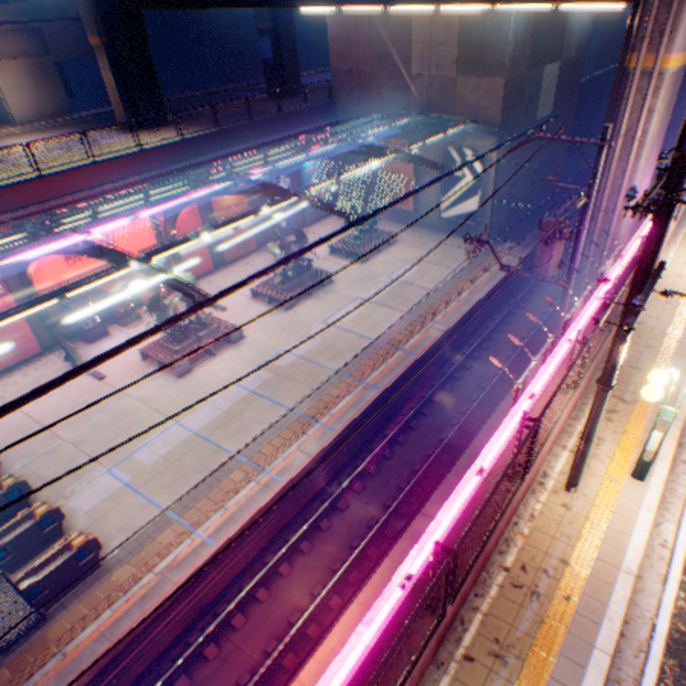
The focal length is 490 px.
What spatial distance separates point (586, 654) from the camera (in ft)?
19.0

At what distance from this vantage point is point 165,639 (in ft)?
44.1

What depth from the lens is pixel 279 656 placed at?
1269 cm

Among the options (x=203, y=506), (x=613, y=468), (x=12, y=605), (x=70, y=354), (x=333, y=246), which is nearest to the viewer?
(x=613, y=468)

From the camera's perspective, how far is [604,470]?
8.39 meters

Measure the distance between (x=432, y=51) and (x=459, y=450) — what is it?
2371cm

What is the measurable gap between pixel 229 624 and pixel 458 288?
2036 centimetres

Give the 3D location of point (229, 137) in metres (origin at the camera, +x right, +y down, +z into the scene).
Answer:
(-6.19, -11.26, 29.66)

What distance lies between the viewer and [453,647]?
238 inches

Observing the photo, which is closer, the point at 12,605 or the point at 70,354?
the point at 12,605

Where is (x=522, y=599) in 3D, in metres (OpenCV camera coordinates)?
(2.62, 3.75, 6.52)

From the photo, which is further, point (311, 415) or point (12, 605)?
point (311, 415)

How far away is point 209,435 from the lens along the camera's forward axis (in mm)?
18909

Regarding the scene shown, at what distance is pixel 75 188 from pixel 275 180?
10.6m

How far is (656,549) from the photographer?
7.17m

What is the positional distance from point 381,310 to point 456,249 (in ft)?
29.8

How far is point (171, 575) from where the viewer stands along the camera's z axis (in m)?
14.0

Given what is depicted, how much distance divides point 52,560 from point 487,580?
40.2 ft

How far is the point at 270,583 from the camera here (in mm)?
14745

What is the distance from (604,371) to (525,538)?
2.95 meters

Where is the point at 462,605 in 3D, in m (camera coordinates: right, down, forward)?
(1.73, 3.79, 6.49)

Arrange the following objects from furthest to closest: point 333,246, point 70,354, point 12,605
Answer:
point 333,246 → point 70,354 → point 12,605

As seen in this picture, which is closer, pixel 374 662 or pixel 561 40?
pixel 374 662
